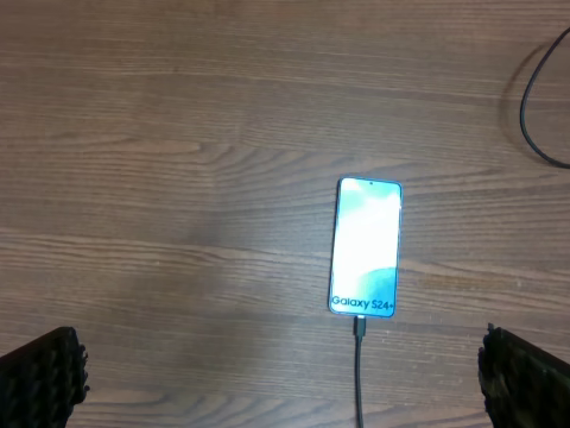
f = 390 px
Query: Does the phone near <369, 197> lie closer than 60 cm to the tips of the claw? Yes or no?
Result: Yes
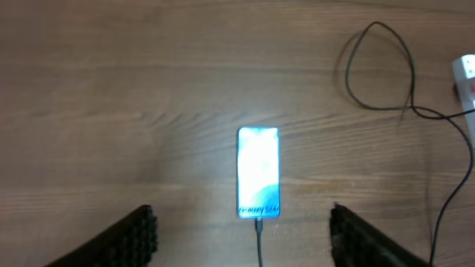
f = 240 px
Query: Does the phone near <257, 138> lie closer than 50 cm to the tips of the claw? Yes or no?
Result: Yes
